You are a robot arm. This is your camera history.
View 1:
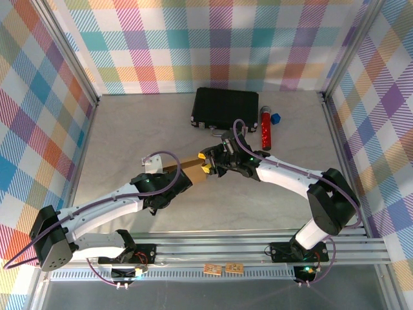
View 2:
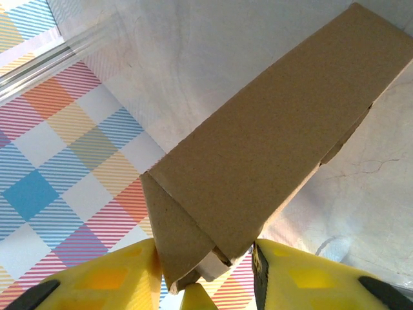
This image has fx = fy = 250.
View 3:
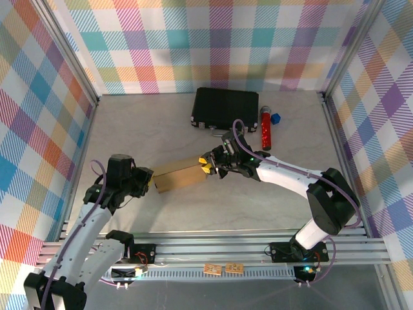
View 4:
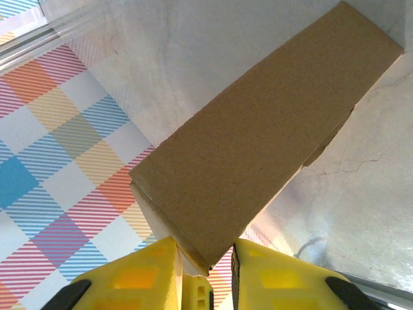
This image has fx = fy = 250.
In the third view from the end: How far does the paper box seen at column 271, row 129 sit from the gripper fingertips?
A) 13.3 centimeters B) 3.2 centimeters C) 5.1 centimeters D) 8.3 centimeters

C)

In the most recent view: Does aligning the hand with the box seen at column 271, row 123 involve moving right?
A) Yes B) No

A)

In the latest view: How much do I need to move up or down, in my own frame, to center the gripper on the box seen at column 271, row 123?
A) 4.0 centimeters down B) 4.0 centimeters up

B)

